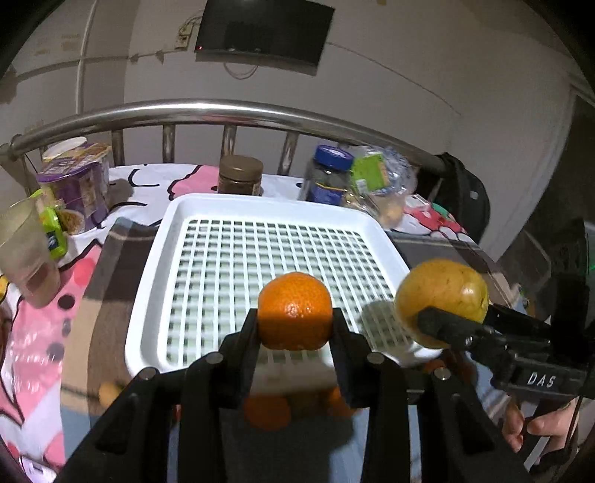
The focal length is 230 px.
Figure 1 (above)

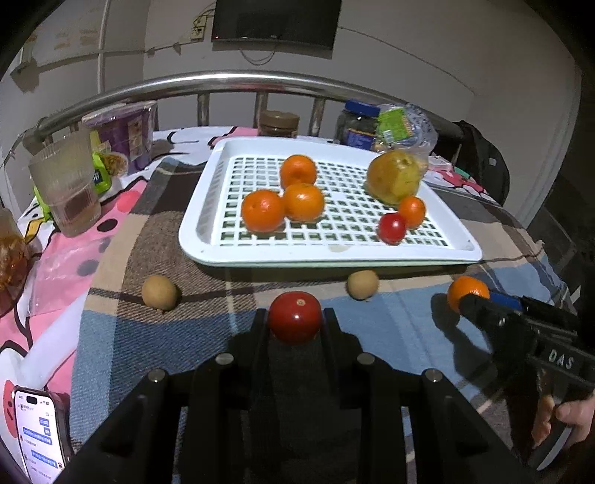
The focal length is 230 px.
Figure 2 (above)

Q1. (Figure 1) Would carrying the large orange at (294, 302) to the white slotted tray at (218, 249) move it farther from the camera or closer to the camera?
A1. farther

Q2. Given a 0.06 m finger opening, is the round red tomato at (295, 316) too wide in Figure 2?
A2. no

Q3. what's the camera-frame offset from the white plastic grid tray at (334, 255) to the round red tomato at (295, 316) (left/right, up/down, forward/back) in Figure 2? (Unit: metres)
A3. left 0.028 m, down 0.030 m, back 0.048 m

